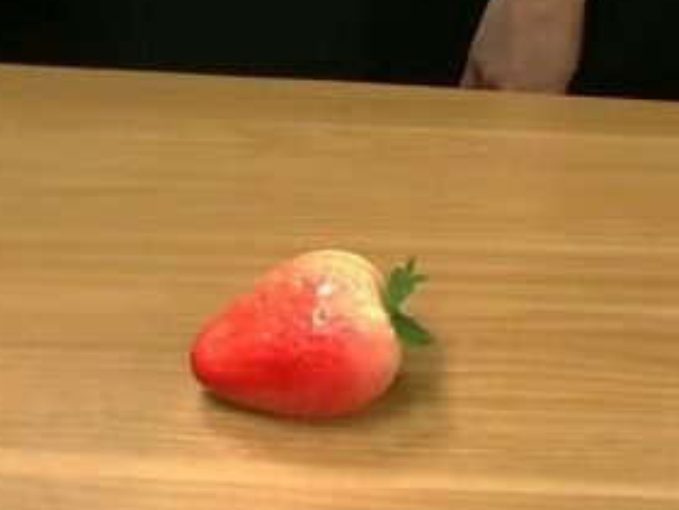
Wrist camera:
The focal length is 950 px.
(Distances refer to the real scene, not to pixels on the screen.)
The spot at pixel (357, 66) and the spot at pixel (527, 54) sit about 13.0 centimeters from each other.
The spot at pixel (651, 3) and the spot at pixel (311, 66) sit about 24.8 centimeters from each other.
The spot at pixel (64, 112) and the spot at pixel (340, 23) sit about 21.8 centimeters from each other.
